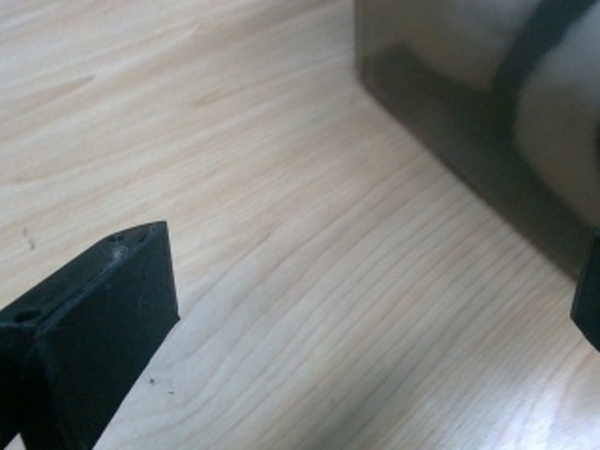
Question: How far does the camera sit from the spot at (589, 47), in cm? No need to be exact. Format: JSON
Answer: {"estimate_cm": 12}

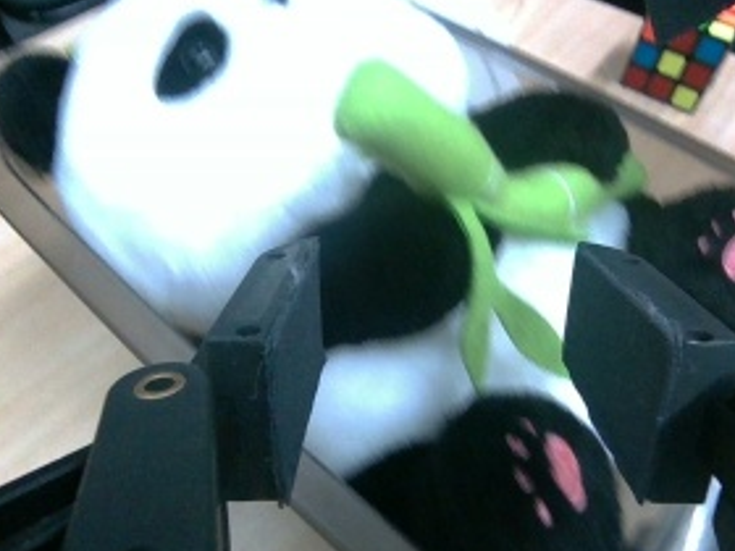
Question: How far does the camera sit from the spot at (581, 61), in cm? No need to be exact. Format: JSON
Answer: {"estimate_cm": 42}

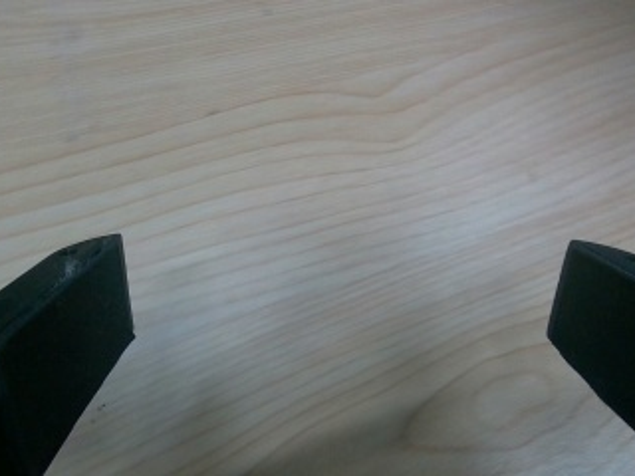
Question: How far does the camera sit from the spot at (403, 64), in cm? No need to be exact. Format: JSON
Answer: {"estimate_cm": 19}

